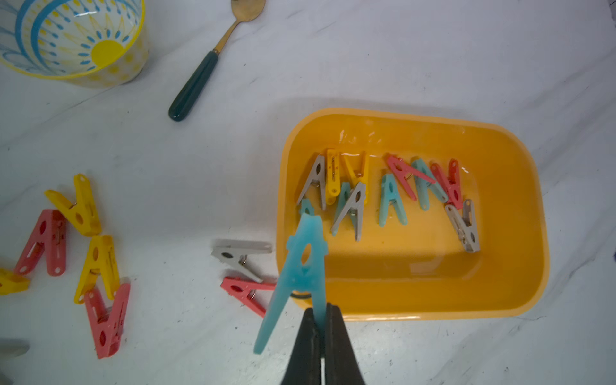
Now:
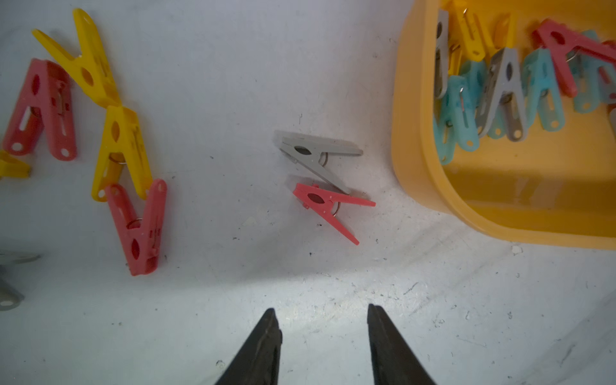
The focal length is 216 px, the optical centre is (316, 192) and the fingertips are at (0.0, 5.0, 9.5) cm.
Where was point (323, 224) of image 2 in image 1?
[244, 305]
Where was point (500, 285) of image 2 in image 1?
[381, 339]
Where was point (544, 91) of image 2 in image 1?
[392, 200]
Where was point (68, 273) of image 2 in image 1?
[48, 361]
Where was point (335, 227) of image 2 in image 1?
[250, 308]
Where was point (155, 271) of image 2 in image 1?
[116, 353]
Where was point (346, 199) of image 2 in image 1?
[258, 286]
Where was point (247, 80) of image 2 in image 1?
[192, 207]
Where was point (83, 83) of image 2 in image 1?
[76, 223]
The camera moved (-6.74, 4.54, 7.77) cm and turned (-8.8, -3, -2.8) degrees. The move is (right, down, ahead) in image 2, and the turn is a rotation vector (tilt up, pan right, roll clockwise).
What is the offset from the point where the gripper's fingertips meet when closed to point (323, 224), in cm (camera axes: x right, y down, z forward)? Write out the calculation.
Match in image 1: (244, 305)
Lens distortion: small
With the camera's turn undone = (244, 305) rotated by (8.8, 3, 2.8) degrees = (256, 261)
Disparity in x = 256 - 323 = -67 px
Pixels from centre = 256 - 316 = -60 px
Depth = (focal length × move right - pixels from centre × move ahead) / disparity = (216 × (-6.74) - (-60) × 7.77) / (-67) = (-1455.84 - (-466.2)) / (-67) = -989.64 / (-67) = 14.8 cm
Right of the camera ≈ 0.5 cm
Down from the camera ≈ 2.0 cm
From the fingertips = (right, down, depth) - fingertips = (0.5, 2.0, 14.8) - (0.0, 5.0, 9.5) = (0.5, -3.0, 5.3) cm
Is that point where the fingertips would close? no
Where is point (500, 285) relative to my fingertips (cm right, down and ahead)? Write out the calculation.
Match in image 1: (381, 339)
Lens distortion: small
With the camera's turn undone = (381, 339) rotated by (8.8, 3, 2.8) degrees = (381, 299)
Disparity in x = 381 - 500 = -119 px
Pixels from centre = 381 - 316 = 65 px
Depth = (focal length × move right - pixels from centre × move ahead) / disparity = (216 × (-6.74) - 65 × 7.77) / (-119) = (-1455.84 - 505.05) / (-119) = -1960.89 / (-119) = 16.5 cm
Right of the camera ≈ 14.1 cm
Down from the camera ≈ 6.6 cm
From the fingertips = (right, down, depth) - fingertips = (14.1, 6.6, 16.5) - (0.0, 5.0, 9.5) = (14.1, 1.6, 7.0) cm
Is that point where the fingertips would close? no
